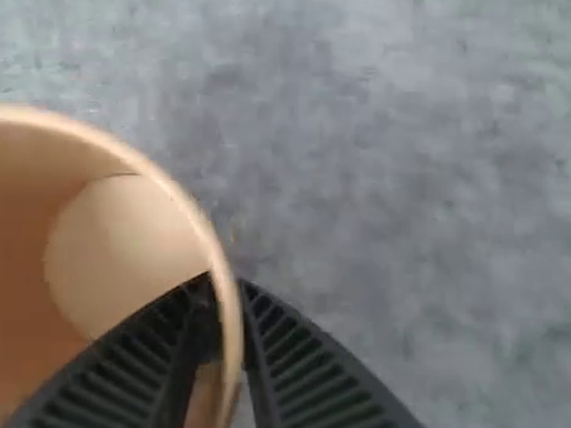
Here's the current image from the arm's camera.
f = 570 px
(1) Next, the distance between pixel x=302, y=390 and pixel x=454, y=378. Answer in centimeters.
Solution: 8.2 centimeters
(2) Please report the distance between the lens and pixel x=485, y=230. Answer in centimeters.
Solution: 16.8 centimeters
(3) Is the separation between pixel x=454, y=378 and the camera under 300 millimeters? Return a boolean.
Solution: True
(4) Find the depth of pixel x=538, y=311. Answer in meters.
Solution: 0.162 meters
